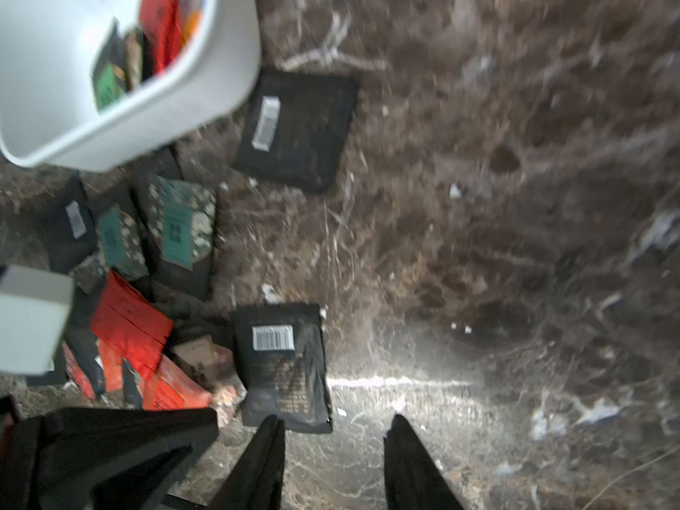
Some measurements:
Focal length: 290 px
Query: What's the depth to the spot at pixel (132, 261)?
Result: 25.8 cm
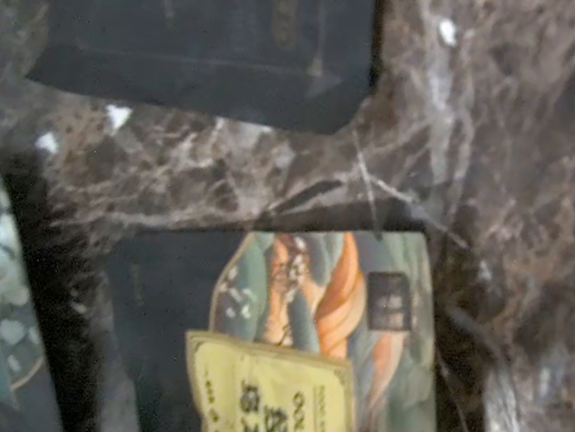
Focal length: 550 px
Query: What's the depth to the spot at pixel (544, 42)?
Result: 7.7 cm
